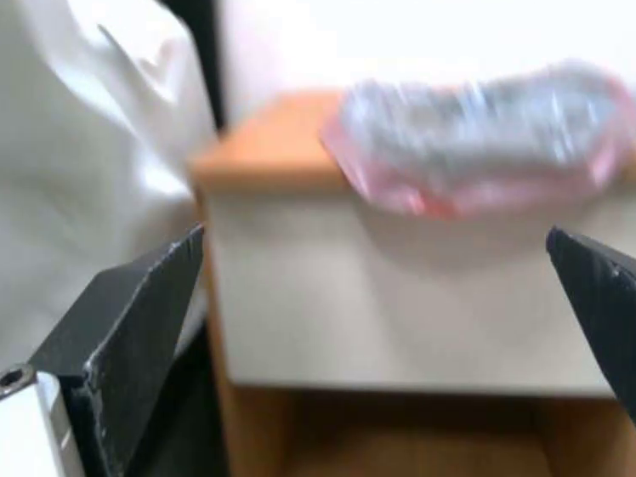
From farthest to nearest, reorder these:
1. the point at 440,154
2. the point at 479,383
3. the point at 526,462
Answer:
the point at 526,462 > the point at 479,383 > the point at 440,154

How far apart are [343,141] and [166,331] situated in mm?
232

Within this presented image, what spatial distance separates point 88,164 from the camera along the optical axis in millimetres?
191

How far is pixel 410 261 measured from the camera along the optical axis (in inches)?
12.91

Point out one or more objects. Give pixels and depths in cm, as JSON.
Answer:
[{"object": "bag", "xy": [481, 133], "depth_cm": 26.0}]

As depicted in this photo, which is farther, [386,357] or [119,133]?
[386,357]

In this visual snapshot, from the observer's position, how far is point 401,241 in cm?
32.4

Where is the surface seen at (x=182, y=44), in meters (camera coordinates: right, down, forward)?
(-0.145, -0.156, 0.447)

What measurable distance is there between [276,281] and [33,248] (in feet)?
0.629

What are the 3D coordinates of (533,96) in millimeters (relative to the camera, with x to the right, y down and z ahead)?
(168, -83, 313)

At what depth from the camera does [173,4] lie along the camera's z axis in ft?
1.815

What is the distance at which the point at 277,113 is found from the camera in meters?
0.507

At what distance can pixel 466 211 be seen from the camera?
0.259 metres

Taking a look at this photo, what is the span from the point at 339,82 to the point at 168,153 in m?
0.289

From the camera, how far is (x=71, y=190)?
7.62 inches

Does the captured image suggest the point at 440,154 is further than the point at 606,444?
No

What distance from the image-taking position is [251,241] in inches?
13.68

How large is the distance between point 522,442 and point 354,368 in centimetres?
35.9
